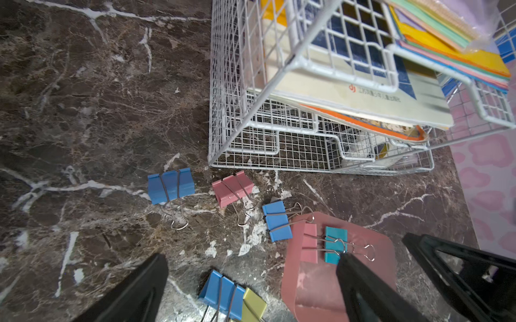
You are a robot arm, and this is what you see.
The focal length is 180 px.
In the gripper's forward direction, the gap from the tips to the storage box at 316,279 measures 10.7cm.
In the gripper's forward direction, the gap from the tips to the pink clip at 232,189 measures 13.2cm.
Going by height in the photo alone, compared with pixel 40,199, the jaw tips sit lower.
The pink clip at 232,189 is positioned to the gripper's left.
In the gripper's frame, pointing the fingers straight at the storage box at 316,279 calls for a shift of 9.8cm to the right and 18.8cm down.
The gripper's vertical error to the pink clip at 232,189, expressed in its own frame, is 5.0cm down.
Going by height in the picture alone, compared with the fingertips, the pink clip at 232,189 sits higher.
